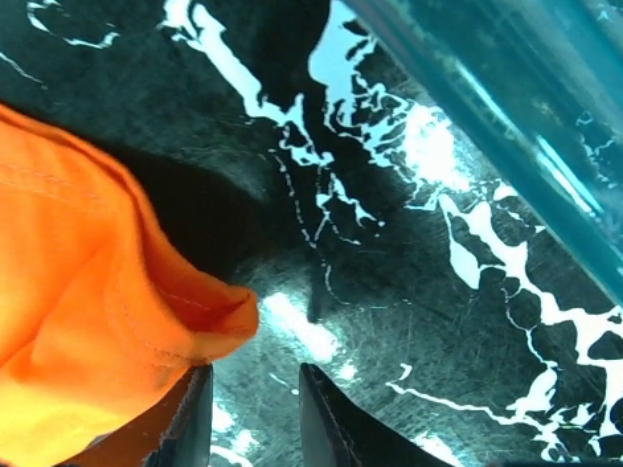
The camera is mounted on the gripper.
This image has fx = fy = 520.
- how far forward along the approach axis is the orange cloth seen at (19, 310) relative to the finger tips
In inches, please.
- 1.2in
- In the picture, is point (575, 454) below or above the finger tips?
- below
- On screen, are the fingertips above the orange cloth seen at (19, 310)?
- no
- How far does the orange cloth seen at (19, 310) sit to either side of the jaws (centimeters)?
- left: 7.9cm
